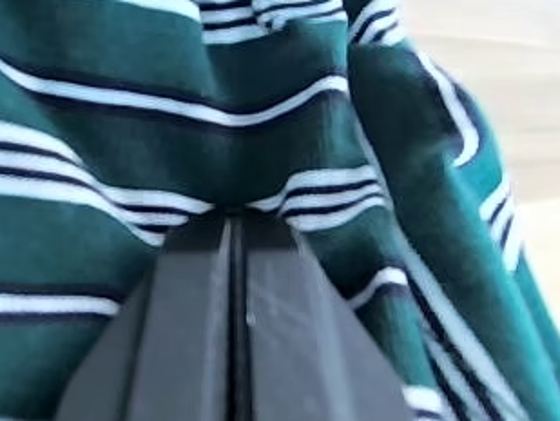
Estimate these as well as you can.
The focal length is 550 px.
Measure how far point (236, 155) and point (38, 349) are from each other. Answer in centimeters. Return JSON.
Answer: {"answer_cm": 5.0}
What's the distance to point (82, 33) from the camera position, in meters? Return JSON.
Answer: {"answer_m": 0.096}
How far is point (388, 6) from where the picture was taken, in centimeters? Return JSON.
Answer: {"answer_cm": 12.8}
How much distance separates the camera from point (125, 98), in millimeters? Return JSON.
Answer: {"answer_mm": 97}
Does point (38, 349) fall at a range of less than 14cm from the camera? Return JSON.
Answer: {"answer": true}
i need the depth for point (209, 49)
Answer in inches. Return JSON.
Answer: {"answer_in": 4.4}
